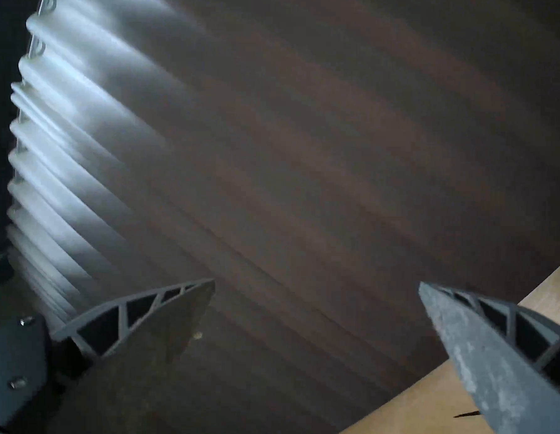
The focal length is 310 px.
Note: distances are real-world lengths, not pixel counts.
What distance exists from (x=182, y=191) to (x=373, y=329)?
951mm

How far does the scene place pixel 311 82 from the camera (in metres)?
0.901

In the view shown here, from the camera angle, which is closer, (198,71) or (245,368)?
(198,71)

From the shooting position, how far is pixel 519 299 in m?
0.902

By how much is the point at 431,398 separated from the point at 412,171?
0.626m

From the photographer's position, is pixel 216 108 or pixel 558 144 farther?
pixel 216 108

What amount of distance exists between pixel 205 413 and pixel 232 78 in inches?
74.00

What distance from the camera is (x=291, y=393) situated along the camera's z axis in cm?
146.7

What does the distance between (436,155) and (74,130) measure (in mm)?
1564

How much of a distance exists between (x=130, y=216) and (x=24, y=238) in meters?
1.172

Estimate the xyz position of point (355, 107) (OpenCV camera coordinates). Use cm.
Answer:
(22.5, -33.2, 87.9)

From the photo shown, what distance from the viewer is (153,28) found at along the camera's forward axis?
41.70 inches

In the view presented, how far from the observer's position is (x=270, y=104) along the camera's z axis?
38.75 inches

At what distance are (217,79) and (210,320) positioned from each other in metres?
1.075

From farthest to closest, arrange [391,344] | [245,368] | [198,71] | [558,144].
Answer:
[245,368], [391,344], [198,71], [558,144]

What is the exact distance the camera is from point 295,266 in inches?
47.04

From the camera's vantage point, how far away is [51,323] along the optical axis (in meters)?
2.260

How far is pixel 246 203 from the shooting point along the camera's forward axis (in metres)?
1.171

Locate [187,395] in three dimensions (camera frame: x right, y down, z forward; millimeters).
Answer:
(-566, 1077, 1806)

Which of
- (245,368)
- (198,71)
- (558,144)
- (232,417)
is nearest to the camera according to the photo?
(558,144)

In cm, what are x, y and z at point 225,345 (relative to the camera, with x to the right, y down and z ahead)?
(-27.1, 62.7, 150.0)

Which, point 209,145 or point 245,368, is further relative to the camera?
point 245,368

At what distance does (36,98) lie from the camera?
1410 mm
